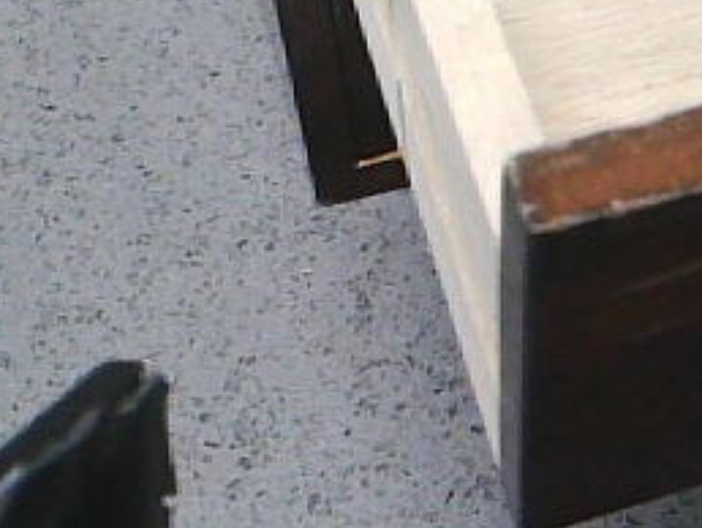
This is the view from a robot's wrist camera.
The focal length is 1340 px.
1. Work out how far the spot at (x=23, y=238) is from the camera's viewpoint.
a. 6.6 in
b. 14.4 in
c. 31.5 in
b. 14.4 in
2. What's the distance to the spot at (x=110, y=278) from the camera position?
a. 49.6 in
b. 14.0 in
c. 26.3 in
b. 14.0 in
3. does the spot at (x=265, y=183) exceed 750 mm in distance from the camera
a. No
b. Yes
a. No
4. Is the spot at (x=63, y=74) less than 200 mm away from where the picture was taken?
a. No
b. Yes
a. No
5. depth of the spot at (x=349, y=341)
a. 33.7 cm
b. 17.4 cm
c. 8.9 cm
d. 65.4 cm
a. 33.7 cm
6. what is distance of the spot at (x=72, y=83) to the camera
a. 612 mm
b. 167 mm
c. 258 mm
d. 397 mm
d. 397 mm
